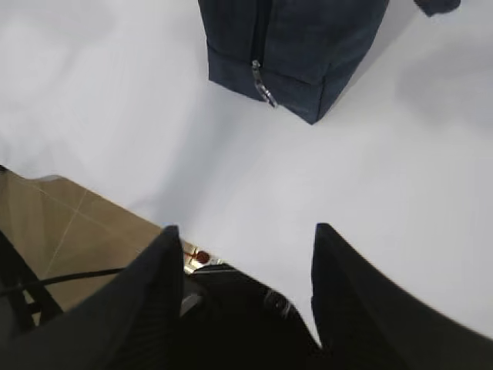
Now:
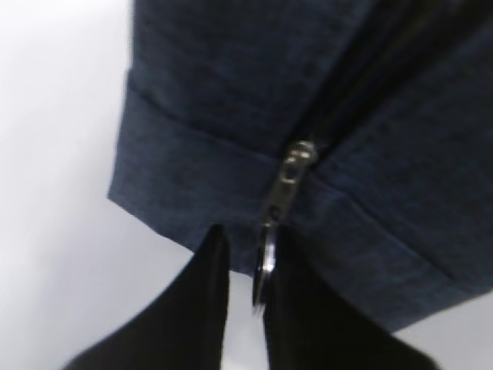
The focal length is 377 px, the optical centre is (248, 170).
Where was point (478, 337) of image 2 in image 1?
[376, 111]
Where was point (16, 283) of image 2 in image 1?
[185, 113]
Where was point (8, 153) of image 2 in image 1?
[164, 56]
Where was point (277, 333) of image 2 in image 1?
on the gripper
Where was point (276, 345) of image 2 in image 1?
on the gripper
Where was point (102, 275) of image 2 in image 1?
[219, 106]
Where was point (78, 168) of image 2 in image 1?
[198, 59]
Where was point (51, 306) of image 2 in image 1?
[201, 120]
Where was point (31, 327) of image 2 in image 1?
[196, 129]
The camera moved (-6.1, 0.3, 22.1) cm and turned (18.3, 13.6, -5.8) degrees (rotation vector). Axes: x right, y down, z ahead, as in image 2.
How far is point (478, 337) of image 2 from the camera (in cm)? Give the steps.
Match in image 1: (376, 111)
Lens distortion: small
Corrected for the turn = (376, 111) rotated by (-18.3, -13.6, 5.8) degrees = (281, 241)
Disparity in x = 281 - 478 = -197 px
Pixels from centre = 281 - 248 = 33 px
Depth = (focal length * move right - pixels from centre * move ahead) / disparity = (377 * (-6.1) - 33 * 22.1) / (-197) = (-2299.7 - 729.3) / (-197) = -3029 / (-197) = 15.4 cm
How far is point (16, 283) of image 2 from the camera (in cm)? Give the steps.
Match in image 1: (185, 113)
Lens distortion: small
Corrected for the turn = (185, 113) rotated by (-18.3, -13.6, 5.8) degrees = (87, 224)
Disparity in x = 87 - 16 = 71 px
Pixels from centre = 87 - 248 = -161 px
Depth = (focal length * move right - pixels from centre * move ahead) / disparity = (377 * (-6.1) - (-161) * 22.1) / 71 = (-2299.7 - (-3558.1)) / 71 = 1258.4 / 71 = 17.7 cm
